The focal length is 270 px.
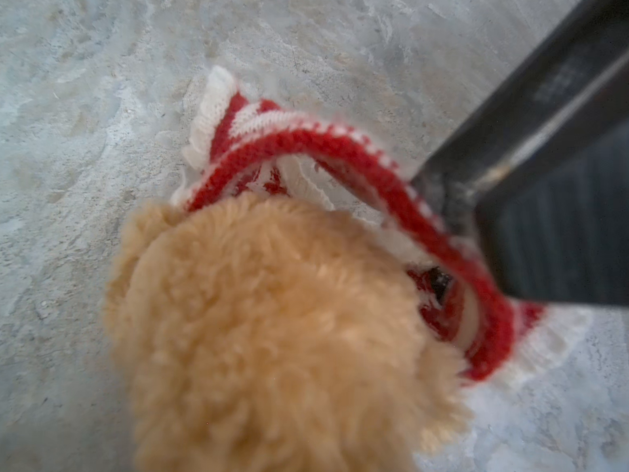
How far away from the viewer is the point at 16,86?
13.6 centimetres

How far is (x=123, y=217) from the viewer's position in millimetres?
129

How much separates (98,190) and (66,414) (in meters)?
0.098

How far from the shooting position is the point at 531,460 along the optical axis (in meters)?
0.151

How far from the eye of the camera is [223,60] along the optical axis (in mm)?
187

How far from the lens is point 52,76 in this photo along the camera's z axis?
5.68 inches

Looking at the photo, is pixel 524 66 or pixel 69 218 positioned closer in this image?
pixel 524 66

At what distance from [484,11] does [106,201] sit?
384 millimetres

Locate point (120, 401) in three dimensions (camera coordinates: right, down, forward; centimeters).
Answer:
(-8.3, 6.6, 10.2)

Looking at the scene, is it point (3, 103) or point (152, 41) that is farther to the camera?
point (152, 41)

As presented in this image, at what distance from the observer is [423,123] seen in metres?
0.224

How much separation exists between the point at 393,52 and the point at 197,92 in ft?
0.551

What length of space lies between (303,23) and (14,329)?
0.865 feet

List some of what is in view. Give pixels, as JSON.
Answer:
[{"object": "red-and-white striped sweater", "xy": [321, 146]}]

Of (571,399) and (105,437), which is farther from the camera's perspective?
(571,399)

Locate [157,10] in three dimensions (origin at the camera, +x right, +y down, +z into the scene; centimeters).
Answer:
(-11.3, -15.0, 18.6)

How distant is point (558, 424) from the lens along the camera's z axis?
0.164m

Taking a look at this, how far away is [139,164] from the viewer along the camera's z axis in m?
0.142
